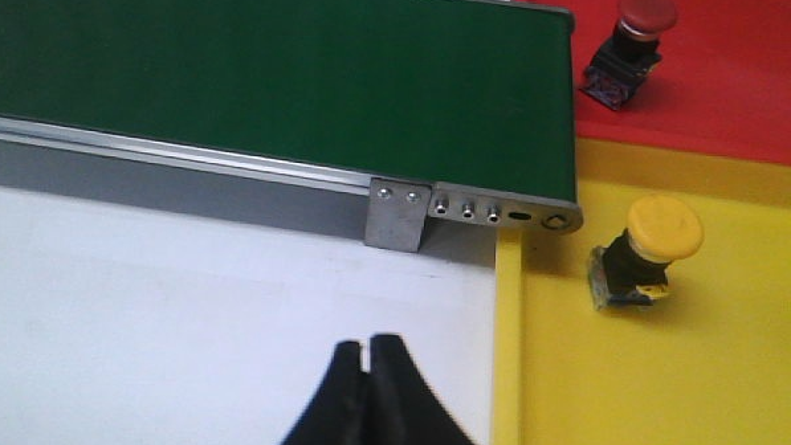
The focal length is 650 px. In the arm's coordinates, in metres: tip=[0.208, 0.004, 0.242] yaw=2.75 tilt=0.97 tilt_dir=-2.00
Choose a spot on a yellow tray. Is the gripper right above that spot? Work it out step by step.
Yellow tray: pixel (641, 421)
Spot straight below the gripper: below the picture
Offset right in the picture: about 0.155 m
Offset up in the picture: about 0.068 m
Picture right, in the arm's axes = (cos(yaw), sin(yaw)) = (cos(2.75), sin(2.75)) = (-0.924, 0.382)
Picture up, in the arm's axes = (-sin(yaw), cos(yaw)) = (-0.382, -0.924)
Move = offset right * picture right + offset up * picture up = 0.155 * (-0.924, 0.382) + 0.068 * (-0.382, -0.924) = (-0.169, -0.004) m
New position = tip + move = (0.208, 0.004) + (-0.169, -0.004) = (0.039, 0.000) m
Length of the move = sqrt((-0.169)^2 + (-0.004)^2) = 0.169 m
Lined up (within 0.02 m)? 0.169 >= 0.02, so no
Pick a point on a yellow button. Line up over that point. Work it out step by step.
Yellow button: pixel (665, 232)
Spot straight below the gripper: below the picture
Offset right in the picture: about 0.156 m
Offset up in the picture: about 0.139 m
Picture right, in the arm's axes = (cos(yaw), sin(yaw)) = (cos(2.75), sin(2.75)) = (-0.924, 0.382)
Picture up, in the arm's axes = (-sin(yaw), cos(yaw)) = (-0.382, -0.924)
Move = offset right * picture right + offset up * picture up = 0.156 * (-0.924, 0.382) + 0.139 * (-0.382, -0.924) = (-0.197, -0.069) m
New position = tip + move = (0.208, 0.004) + (-0.197, -0.069) = (0.011, -0.065) m
Length of the move = sqrt((-0.197)^2 + (-0.069)^2) = 0.209 m
Lined up already (within 0.02 m)? 0.209 >= 0.02, so no
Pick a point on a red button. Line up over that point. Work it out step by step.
Red button: pixel (648, 11)
Spot straight below the gripper: below the picture
Offset right in the picture: about 0.187 m
Offset up in the picture: about 0.302 m
Picture right, in the arm's axes = (cos(yaw), sin(yaw)) = (cos(2.75), sin(2.75)) = (-0.924, 0.382)
Picture up, in the arm's axes = (-sin(yaw), cos(yaw)) = (-0.382, -0.924)
Move = offset right * picture right + offset up * picture up = 0.187 * (-0.924, 0.382) + 0.302 * (-0.382, -0.924) = (-0.288, -0.208) m
New position = tip + move = (0.208, 0.004) + (-0.288, -0.208) = (-0.080, -0.204) m
Length of the move = sqrt((-0.288)^2 + (-0.208)^2) = 0.355 m
Lined up already (within 0.02 m)? 0.355 >= 0.02, so no
